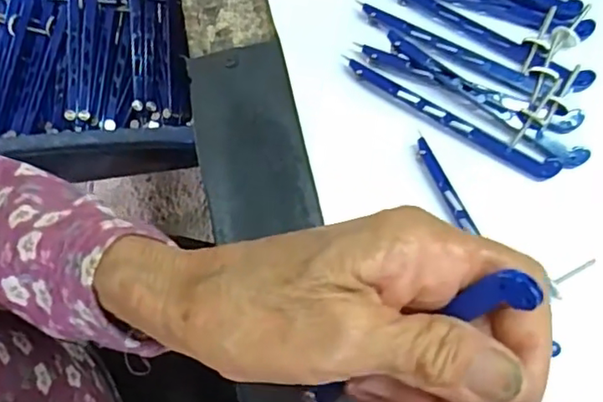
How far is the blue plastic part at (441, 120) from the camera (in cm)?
31.3
